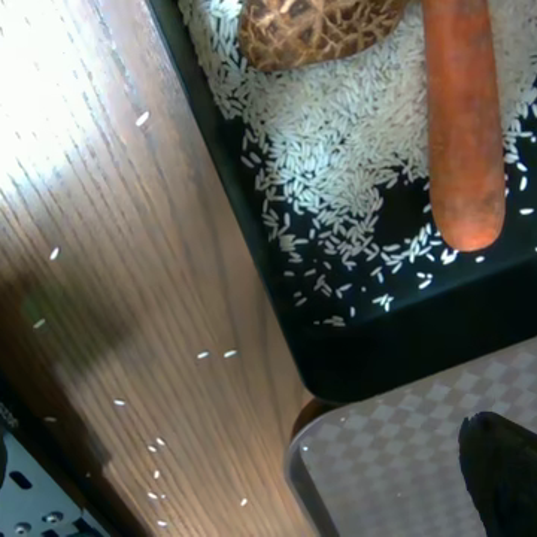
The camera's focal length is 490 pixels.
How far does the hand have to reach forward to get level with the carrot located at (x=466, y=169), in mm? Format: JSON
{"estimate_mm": 114}

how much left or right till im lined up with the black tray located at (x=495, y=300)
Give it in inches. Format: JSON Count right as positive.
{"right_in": 5.2}

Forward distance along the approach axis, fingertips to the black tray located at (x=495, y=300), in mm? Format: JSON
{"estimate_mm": 141}

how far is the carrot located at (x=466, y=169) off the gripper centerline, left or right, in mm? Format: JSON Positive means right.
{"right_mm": 90}

